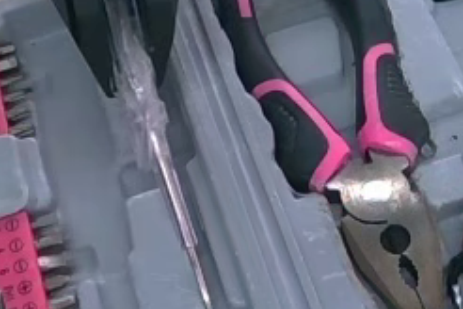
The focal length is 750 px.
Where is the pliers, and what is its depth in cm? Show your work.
Location: (388, 225)
Endpoints: (279, 162), (421, 113)
Size in pixels = sqrt((421 - 279)^2 + (162 - 113)^2) = 150 px
Actual size: about 4.8 cm
Distance from the camera = focal length * actual size / size in pixels = 750 * 4.8 / 150 = 24.0 cm
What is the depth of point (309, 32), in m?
0.272
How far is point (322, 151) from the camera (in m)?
0.237
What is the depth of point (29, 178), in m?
0.252
